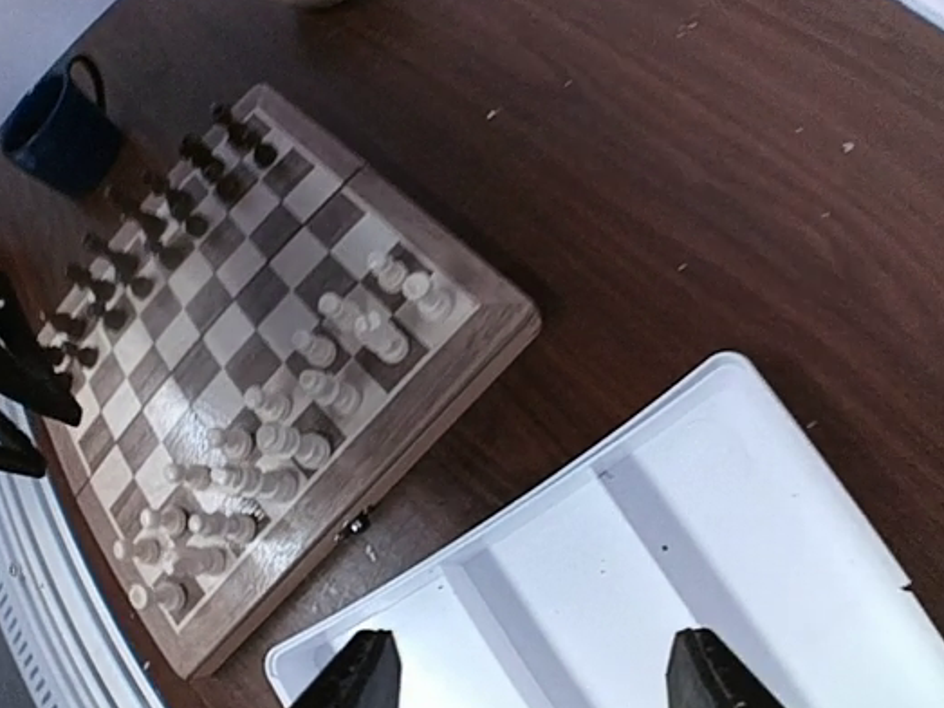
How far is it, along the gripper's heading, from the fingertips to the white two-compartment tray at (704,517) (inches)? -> 6 in.
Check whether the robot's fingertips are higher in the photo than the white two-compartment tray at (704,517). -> No.
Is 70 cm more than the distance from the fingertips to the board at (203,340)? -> Yes.
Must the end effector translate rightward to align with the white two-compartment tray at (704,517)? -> Yes.
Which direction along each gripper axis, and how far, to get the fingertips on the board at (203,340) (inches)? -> Left: 8 in; down: 2 in; forward: 9 in.
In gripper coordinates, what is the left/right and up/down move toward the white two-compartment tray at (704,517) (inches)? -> Right: 3 in; down: 4 in.
